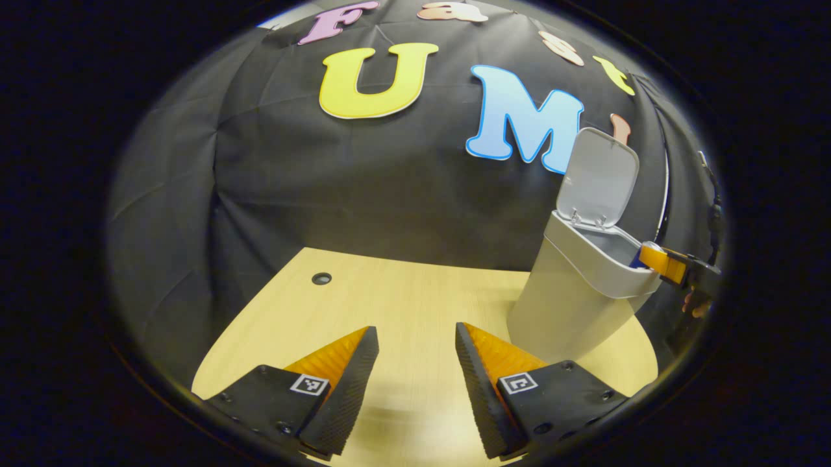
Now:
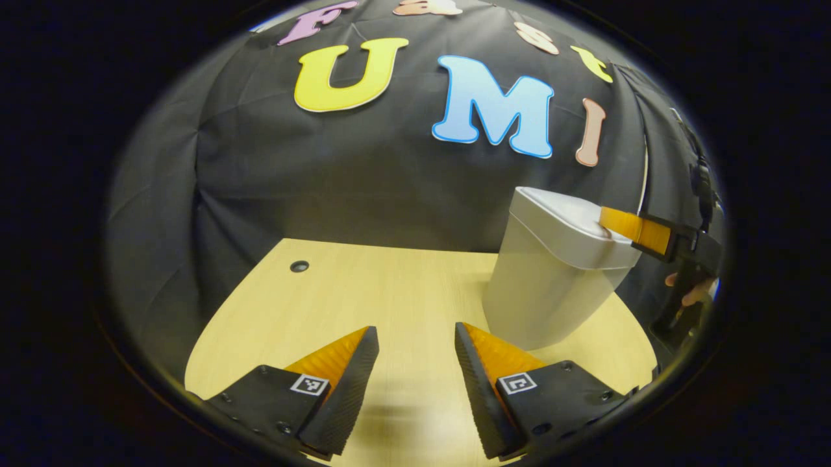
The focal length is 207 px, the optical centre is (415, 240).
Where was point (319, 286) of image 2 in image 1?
[342, 299]
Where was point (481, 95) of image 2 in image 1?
[515, 109]
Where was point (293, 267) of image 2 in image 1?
[315, 279]
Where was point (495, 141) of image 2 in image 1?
[527, 159]
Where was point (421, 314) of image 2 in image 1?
[446, 334]
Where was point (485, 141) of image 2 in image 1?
[519, 158]
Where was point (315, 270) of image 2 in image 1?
[338, 282]
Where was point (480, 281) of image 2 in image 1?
[507, 300]
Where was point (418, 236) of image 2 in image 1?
[445, 252]
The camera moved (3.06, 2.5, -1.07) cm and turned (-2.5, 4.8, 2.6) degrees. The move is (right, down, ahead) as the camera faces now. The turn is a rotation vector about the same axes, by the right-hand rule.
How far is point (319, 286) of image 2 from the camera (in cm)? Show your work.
Match in image 1: (342, 299)
Lens distortion: too large to triangulate
Estimated depth ≈ 45.9 cm
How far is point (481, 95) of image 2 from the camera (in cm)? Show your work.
Match in image 1: (515, 109)
Lens distortion: too large to triangulate
Estimated depth ≈ 40.8 cm
